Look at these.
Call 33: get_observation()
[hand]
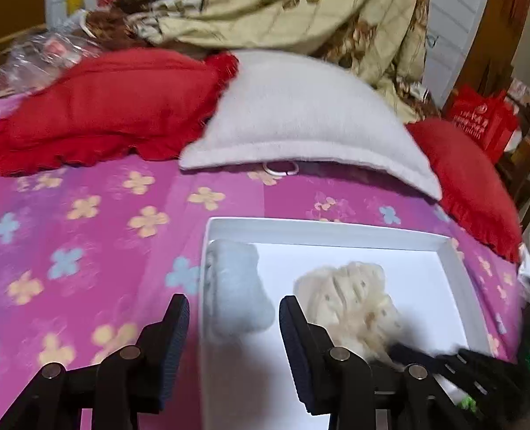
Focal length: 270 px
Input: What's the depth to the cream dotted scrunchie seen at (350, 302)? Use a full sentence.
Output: The camera is separated from the cream dotted scrunchie seen at (350, 302) by 21.5 centimeters.
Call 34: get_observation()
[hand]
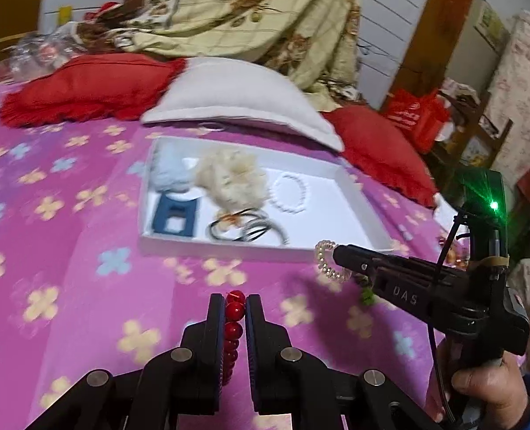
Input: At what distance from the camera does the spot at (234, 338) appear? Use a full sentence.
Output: Looking through the camera, the spot at (234, 338) is about 11.3 centimeters away.
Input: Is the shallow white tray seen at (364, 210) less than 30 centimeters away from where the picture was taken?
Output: No.
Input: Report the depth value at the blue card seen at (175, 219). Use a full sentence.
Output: Judging by eye, the blue card seen at (175, 219) is 29.4 centimeters from the camera.
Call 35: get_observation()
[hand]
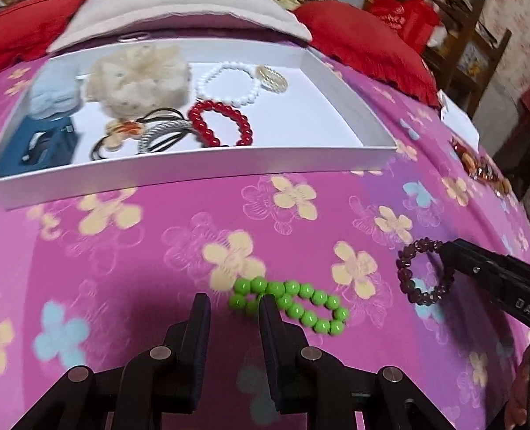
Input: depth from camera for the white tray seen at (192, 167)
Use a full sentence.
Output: The white tray seen at (192, 167) sits 17.1 centimeters from the camera.
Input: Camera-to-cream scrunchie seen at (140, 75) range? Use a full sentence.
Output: In this image, the depth of the cream scrunchie seen at (140, 75) is roughly 20.2 centimeters.
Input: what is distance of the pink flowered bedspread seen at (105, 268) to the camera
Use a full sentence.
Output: The pink flowered bedspread seen at (105, 268) sits 13.3 centimeters from the camera.
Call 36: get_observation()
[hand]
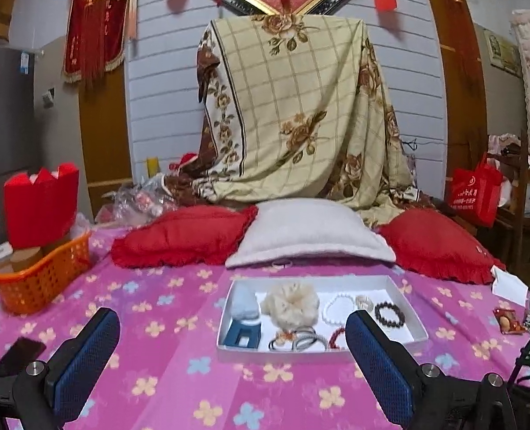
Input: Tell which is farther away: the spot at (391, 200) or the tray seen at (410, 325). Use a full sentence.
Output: Given the spot at (391, 200) and the tray seen at (410, 325), the farther one from the lens is the spot at (391, 200).
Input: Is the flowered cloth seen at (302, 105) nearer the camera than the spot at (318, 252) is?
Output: No.
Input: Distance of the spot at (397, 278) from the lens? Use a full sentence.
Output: The photo places the spot at (397, 278) at a depth of 56.8 centimeters.
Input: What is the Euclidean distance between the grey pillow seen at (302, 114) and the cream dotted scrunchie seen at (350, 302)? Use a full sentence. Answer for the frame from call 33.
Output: As the crow flies, the grey pillow seen at (302, 114) to the cream dotted scrunchie seen at (350, 302) is 24.4 centimeters.
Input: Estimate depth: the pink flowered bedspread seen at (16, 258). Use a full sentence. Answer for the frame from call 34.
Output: Looking through the camera, the pink flowered bedspread seen at (16, 258) is about 19.2 centimeters away.
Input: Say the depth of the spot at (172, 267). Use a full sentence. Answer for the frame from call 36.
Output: Seen from the camera, the spot at (172, 267) lies at a depth of 65.7 centimeters.
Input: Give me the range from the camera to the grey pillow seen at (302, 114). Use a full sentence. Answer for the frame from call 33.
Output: Measured from the camera, the grey pillow seen at (302, 114) is 34.3 centimeters away.
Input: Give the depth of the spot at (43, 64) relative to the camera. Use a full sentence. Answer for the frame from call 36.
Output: The estimated depth of the spot at (43, 64) from the camera is 114.6 centimeters.
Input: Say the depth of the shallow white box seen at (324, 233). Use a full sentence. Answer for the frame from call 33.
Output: The shallow white box seen at (324, 233) has a depth from the camera of 28.5 centimeters.
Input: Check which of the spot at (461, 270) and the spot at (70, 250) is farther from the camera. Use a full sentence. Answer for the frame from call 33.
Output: For the spot at (461, 270) versus the spot at (70, 250), the deeper object is the spot at (461, 270).
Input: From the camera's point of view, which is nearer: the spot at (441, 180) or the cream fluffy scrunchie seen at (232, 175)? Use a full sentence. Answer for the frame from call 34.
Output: Of the two, the spot at (441, 180) and the cream fluffy scrunchie seen at (232, 175), the one nearest the camera is the cream fluffy scrunchie seen at (232, 175).
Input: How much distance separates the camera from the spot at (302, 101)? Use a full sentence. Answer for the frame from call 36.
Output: Along the camera's viewing axis, the spot at (302, 101) is 111.8 centimeters out.
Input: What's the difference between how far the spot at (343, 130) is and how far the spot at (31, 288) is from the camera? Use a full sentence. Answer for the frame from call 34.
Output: The distance from the camera to the spot at (343, 130) exceeds that to the spot at (31, 288) by 47.7 centimeters.
